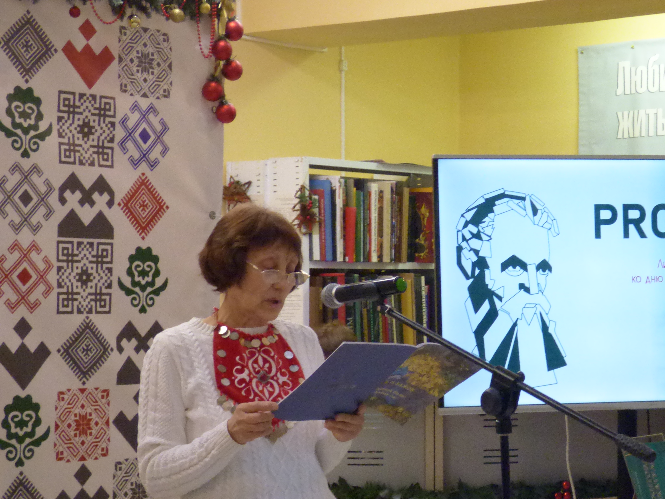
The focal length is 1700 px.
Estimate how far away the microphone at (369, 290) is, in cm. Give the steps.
Opposite edges: (321, 297), (406, 287)
Real span across the line of sight ≈ 17.4 cm
Span in the image = √((406 - 321)² + (297 - 287)²) = 86 px
Depth = focal length × real span / span in the image = 1700 × 17.4 / 86 = 344.0 cm
